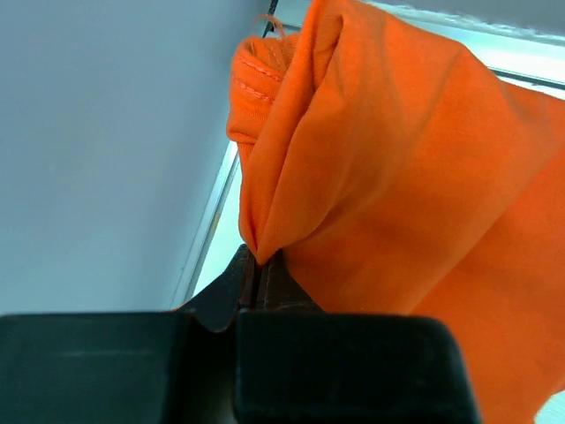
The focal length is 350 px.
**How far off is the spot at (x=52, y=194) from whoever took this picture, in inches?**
About 7.6 inches.

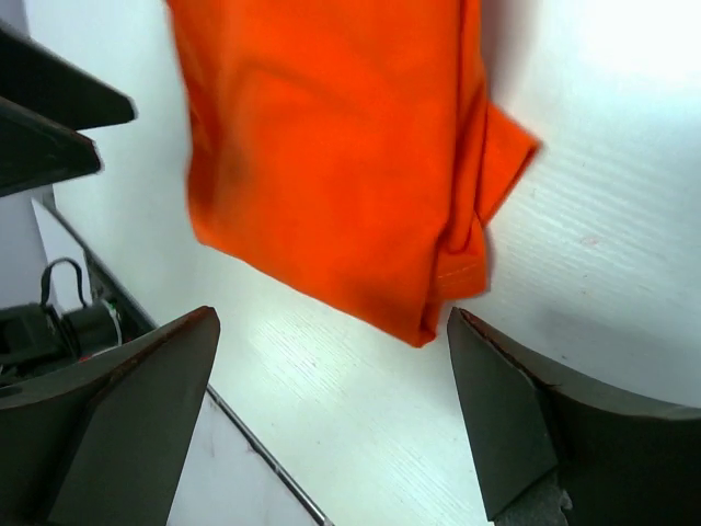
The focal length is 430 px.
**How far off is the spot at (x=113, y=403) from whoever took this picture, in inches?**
About 3.3 inches.

